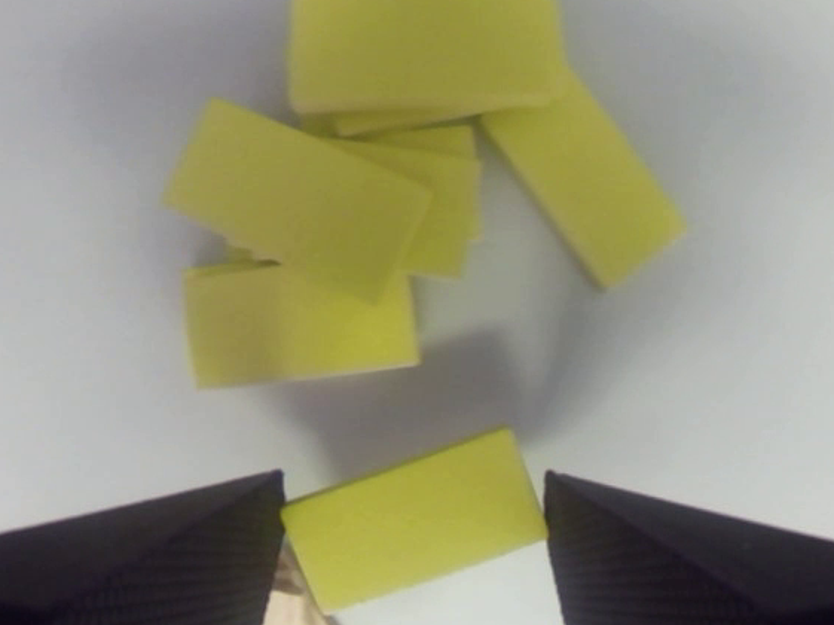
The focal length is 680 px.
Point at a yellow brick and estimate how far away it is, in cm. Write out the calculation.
Position in the image: (412, 524)
Endpoints: (299, 562), (531, 481)
Span in the image = √((531 − 299)² + (562 − 481)²) = 246 px
Real span ≈ 4.9 cm
Depth = focal length × real span / span in the image = 680 × 4.9 / 246 = 13.5 cm
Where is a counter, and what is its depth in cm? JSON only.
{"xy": [806, 110], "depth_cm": 12.9}
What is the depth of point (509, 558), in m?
0.131
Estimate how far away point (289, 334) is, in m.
0.121
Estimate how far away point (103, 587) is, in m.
0.060
